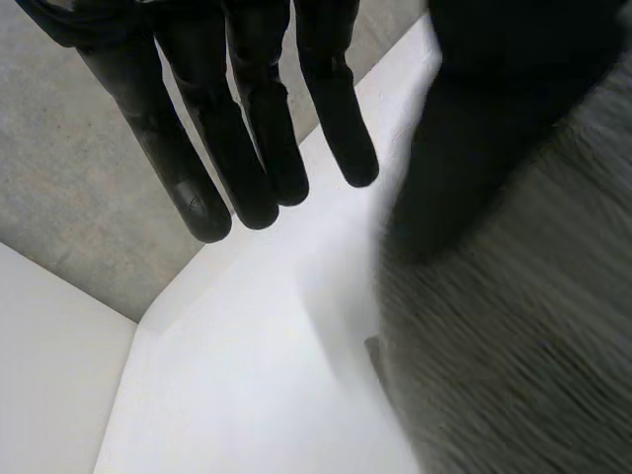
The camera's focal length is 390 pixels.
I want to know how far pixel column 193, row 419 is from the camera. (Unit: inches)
11.1 inches

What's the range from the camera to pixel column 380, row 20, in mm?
545 millimetres

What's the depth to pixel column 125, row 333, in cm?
55.5 centimetres

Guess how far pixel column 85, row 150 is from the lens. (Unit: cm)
50.7 centimetres

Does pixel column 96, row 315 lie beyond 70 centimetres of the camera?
nope

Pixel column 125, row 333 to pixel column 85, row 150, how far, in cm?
25.9 centimetres

